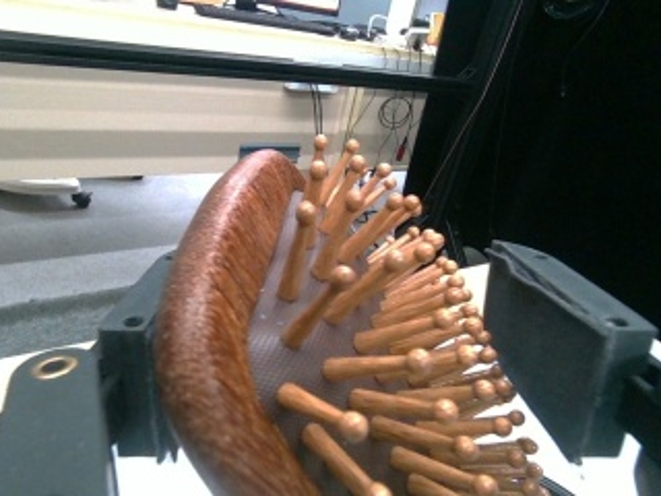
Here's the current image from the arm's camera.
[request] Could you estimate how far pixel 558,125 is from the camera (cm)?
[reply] roughly 130.0 centimeters
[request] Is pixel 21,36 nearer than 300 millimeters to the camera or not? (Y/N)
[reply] N
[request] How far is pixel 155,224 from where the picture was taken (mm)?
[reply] roughly 1643 millimeters
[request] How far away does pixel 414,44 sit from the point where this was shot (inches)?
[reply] roughly 60.0 inches
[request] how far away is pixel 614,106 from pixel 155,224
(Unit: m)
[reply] roughly 1.475 meters
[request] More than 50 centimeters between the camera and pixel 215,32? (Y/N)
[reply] Y
